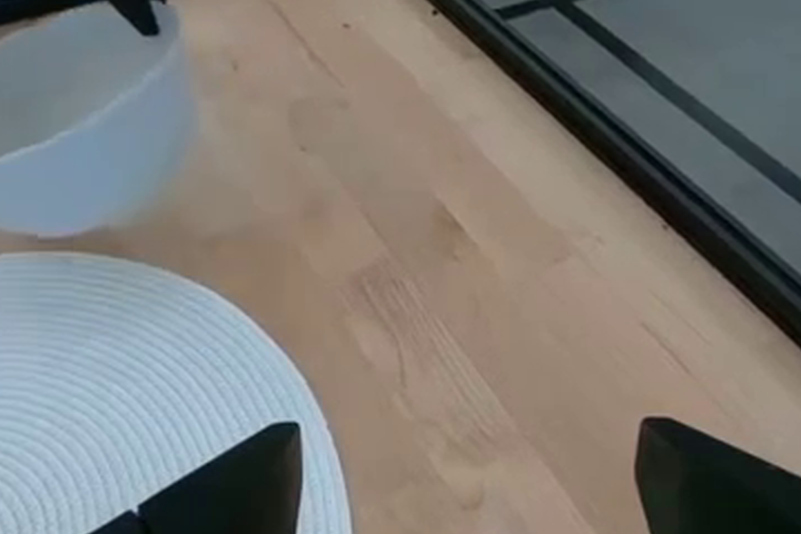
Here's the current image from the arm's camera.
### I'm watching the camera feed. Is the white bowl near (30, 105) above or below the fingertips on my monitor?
above

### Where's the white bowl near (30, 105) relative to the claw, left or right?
left

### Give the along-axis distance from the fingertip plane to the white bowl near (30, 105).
326 mm

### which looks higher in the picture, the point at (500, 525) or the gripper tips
the gripper tips

